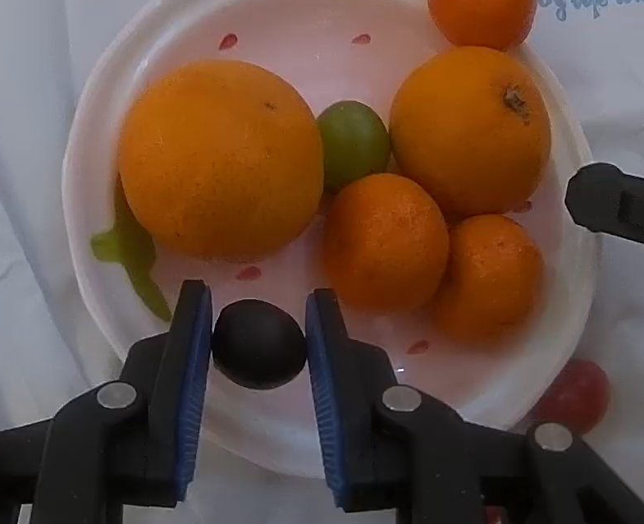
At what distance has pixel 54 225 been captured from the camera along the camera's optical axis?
0.490 feet

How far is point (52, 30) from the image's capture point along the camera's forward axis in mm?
161

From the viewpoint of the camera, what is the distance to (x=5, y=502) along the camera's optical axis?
6.5 cm

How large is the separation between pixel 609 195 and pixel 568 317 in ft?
0.196

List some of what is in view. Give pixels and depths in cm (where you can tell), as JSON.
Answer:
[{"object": "white round plate", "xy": [122, 108]}, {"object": "small dark round plum", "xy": [258, 343], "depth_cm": 11.6}, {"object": "oranges", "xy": [222, 158], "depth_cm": 12.8}]

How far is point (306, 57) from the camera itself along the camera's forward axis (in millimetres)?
192

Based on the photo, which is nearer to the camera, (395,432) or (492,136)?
(395,432)

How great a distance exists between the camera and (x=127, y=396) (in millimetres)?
78

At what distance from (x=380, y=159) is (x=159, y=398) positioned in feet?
0.372

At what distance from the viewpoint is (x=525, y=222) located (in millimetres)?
195

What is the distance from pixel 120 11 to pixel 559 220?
19.6 cm

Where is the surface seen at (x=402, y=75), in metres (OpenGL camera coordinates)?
(0.035, 0.076, -0.200)

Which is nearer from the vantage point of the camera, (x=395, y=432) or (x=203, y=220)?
(x=395, y=432)

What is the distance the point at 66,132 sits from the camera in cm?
15.7

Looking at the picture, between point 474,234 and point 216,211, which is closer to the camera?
point 216,211

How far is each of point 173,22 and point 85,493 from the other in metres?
0.163

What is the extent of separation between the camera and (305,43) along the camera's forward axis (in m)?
0.193

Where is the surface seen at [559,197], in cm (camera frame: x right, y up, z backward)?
(9.8, 2.3, -19.1)
